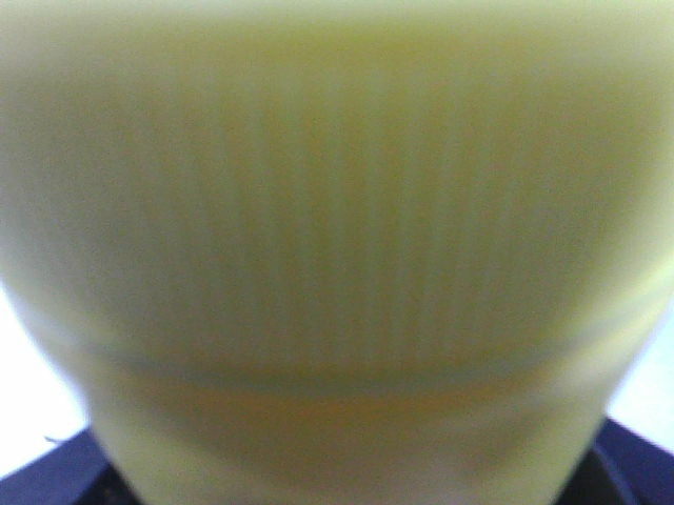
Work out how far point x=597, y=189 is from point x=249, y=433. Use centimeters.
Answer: Roughly 12.8 centimeters.
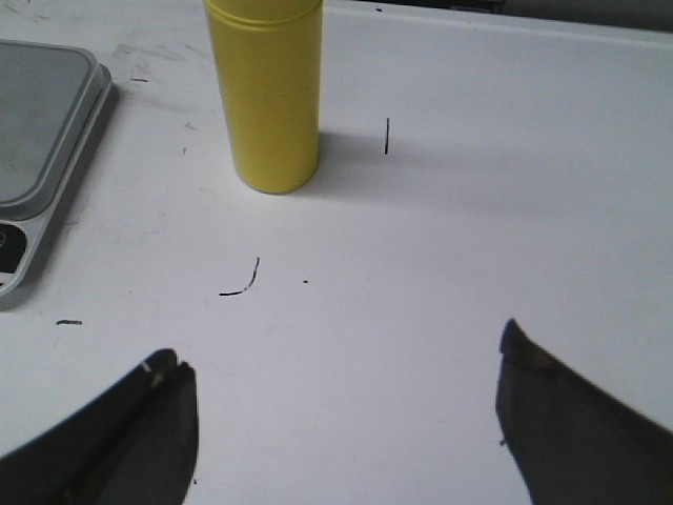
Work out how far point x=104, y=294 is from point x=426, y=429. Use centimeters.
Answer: Roughly 21.7 centimeters.
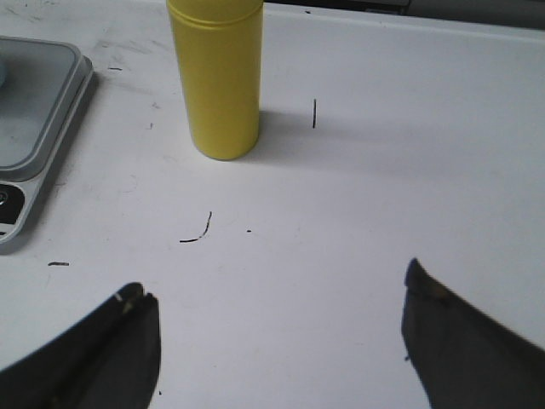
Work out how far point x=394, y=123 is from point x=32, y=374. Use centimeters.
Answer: Roughly 39.7 centimeters.
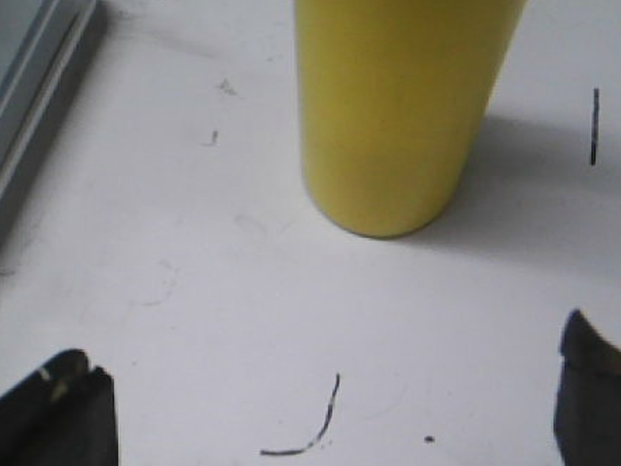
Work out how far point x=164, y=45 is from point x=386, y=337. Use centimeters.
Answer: Roughly 16.4 centimeters.
